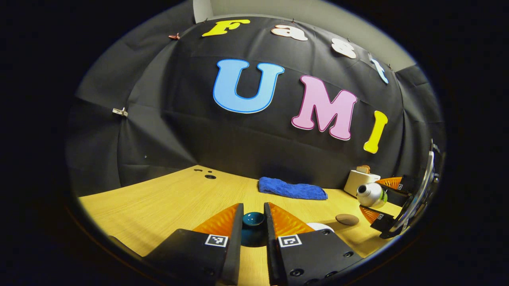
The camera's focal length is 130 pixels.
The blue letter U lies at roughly 55.2 centimetres from the camera.
